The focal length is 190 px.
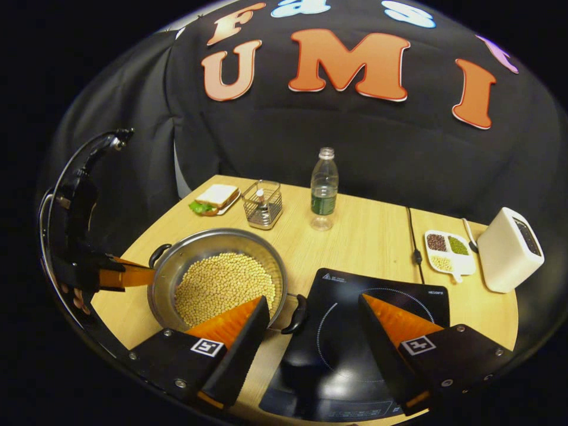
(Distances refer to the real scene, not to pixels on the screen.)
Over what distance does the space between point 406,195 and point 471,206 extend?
0.299 metres

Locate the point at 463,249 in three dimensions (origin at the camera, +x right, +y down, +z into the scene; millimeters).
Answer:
(440, 102, 302)

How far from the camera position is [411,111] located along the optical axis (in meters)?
0.378

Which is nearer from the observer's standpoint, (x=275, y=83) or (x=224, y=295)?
(x=224, y=295)

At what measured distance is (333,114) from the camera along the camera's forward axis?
484 millimetres

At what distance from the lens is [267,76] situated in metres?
0.454

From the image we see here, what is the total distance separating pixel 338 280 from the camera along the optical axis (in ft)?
0.949

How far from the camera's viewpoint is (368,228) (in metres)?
0.419

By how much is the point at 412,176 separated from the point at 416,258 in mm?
352

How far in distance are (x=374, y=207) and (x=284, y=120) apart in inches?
16.65

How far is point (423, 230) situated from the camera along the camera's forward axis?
38.8 centimetres

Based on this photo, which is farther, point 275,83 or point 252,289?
point 275,83

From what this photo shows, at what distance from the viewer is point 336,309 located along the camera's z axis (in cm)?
24.6

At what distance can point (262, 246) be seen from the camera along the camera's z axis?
31.7cm

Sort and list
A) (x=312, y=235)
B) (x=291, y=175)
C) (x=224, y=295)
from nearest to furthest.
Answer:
1. (x=224, y=295)
2. (x=312, y=235)
3. (x=291, y=175)

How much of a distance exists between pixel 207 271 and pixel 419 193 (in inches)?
26.43

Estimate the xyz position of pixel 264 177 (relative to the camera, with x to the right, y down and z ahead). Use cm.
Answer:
(-8.1, -15.8, 73.9)

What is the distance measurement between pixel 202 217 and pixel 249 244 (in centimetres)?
24.4

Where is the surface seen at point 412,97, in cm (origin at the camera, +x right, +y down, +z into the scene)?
(34.4, -38.2, 34.7)

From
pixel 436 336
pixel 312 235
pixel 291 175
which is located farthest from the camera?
pixel 291 175

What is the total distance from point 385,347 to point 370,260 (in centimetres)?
30.0

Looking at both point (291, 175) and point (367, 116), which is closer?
point (367, 116)

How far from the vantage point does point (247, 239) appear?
334 mm
